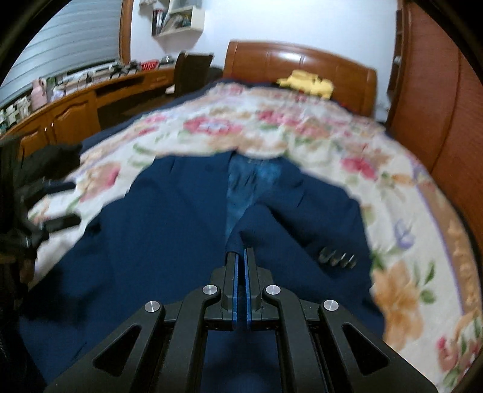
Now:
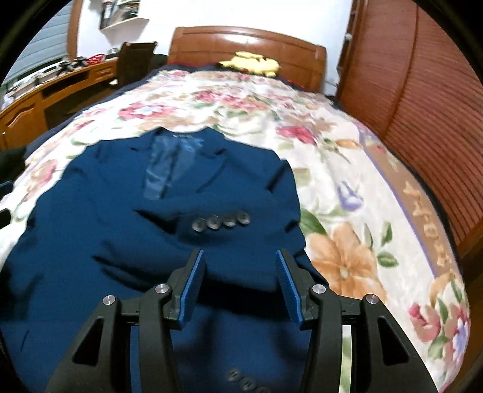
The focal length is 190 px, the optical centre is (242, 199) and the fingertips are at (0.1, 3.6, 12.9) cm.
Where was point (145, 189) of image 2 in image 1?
[228, 215]
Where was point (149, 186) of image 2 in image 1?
[231, 212]
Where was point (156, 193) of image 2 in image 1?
[237, 219]
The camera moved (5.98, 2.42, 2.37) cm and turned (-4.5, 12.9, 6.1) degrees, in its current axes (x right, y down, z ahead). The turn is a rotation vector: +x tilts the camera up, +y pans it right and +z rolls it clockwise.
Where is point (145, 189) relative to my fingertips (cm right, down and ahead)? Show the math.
Match in image 1: (228, 215)
Lens distortion: too large to triangulate
Depth: about 28.7 cm
Right of the camera: about -16.0 cm
Down from the camera: about -1.6 cm
From the fingertips = (right, down, depth) - fingertips = (-16.0, -1.6, 28.7) - (0.1, 3.6, 12.9) = (-16.1, -5.2, 15.8) cm
Between the fingers? no
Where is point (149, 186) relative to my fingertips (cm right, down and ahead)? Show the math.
Match in image 1: (231, 212)
Lens distortion: too large to triangulate
Depth: about 29.5 cm
Right of the camera: about -15.8 cm
Down from the camera: about -2.1 cm
From the fingertips = (right, down, depth) - fingertips = (-15.8, -2.1, 29.5) - (0.1, 3.6, 12.9) = (-15.9, -5.7, 16.6) cm
Between the fingers? no
